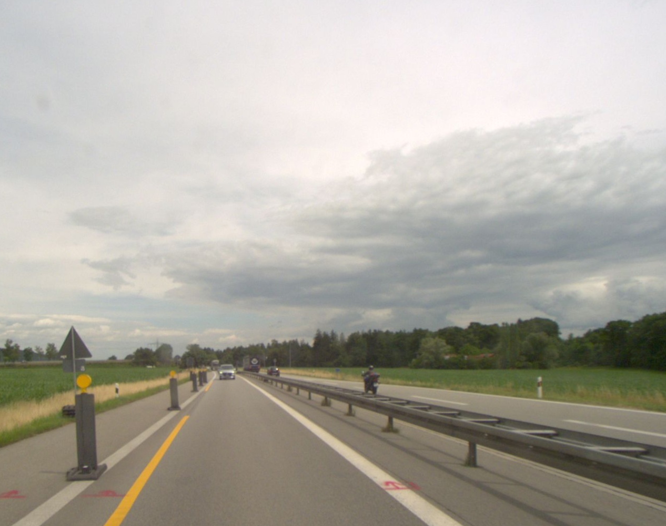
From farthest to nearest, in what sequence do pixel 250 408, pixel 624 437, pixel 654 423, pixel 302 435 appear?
pixel 250 408 > pixel 654 423 > pixel 624 437 > pixel 302 435

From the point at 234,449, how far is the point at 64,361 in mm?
8266

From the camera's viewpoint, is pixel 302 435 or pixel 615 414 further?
pixel 615 414

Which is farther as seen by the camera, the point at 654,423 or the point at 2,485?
the point at 654,423

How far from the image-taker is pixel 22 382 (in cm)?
5386

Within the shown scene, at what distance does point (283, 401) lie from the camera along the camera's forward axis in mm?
21146

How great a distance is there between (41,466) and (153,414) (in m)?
8.72

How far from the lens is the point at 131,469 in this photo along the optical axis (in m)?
6.93

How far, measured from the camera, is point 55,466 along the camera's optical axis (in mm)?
6937

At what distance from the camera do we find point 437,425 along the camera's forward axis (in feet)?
26.8

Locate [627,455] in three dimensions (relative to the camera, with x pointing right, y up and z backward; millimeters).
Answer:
(5567, -3781, -10173)

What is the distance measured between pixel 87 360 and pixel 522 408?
647 inches

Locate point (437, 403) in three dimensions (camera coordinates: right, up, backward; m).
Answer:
(4.49, -6.23, -22.00)

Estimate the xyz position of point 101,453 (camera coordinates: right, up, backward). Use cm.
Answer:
(-456, -362, -826)

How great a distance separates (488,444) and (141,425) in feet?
32.6

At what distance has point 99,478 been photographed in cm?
592

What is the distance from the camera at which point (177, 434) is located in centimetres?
1079

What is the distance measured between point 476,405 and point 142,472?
17.0m

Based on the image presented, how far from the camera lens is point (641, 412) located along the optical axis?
64.0ft

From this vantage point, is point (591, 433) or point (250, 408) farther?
point (250, 408)

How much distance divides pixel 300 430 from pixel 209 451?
11.3ft

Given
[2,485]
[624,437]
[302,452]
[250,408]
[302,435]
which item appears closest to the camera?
[2,485]

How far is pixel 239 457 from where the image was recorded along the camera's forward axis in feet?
26.4
